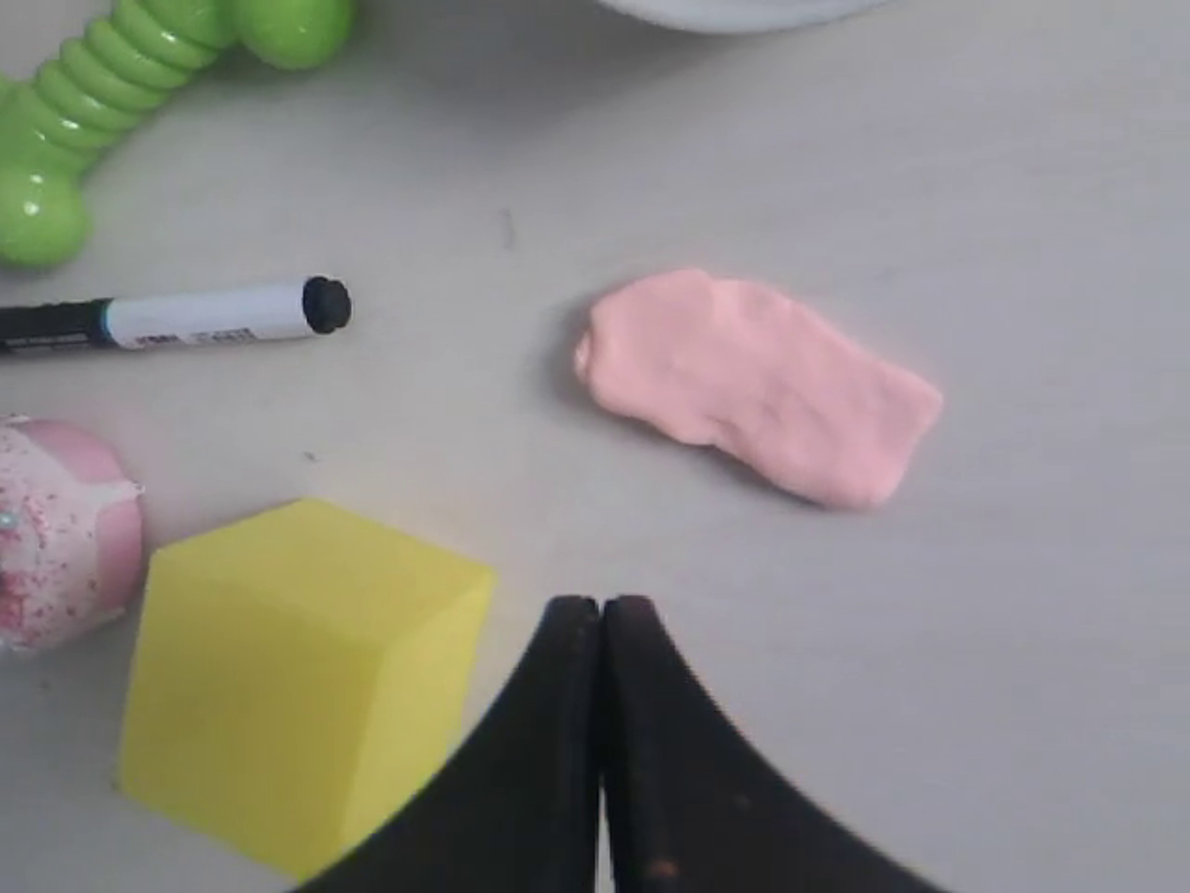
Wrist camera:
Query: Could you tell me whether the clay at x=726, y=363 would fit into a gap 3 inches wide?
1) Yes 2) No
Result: 1
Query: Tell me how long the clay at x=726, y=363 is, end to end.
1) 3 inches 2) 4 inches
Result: 1
